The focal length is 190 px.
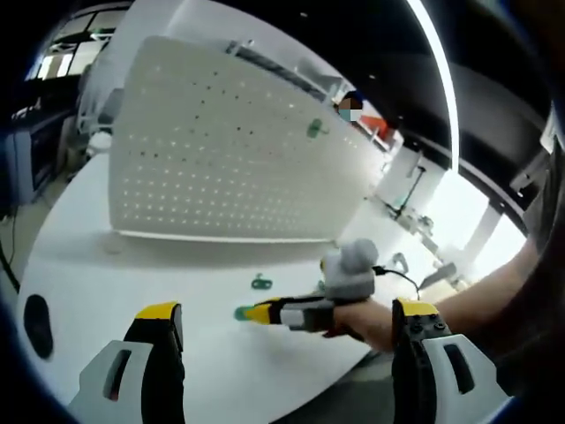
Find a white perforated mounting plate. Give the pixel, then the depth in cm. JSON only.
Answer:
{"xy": [229, 150], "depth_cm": 31.4}

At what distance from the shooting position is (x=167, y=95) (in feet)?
0.656

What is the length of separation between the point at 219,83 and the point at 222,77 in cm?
1.2

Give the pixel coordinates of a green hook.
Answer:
[242,313]

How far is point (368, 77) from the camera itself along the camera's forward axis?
7.834 feet

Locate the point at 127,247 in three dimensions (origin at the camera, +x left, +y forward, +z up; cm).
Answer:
(30.9, 26.8, -6.2)

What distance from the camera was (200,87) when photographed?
0.220 m

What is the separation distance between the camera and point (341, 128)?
40.1 centimetres

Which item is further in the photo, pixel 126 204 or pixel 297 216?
pixel 297 216

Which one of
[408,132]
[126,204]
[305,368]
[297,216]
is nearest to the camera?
[305,368]

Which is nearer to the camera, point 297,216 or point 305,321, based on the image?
point 305,321

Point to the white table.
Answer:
(98, 274)

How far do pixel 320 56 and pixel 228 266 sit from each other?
136.01 inches

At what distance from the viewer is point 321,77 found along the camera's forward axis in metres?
2.522

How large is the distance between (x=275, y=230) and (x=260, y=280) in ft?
0.569

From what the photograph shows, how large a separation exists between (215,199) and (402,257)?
0.887m

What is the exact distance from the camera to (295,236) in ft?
1.845

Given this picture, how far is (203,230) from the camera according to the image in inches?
15.29

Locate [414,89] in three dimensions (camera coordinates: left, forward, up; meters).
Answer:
(-2.146, 2.014, 2.092)

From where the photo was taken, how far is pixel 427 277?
830 millimetres
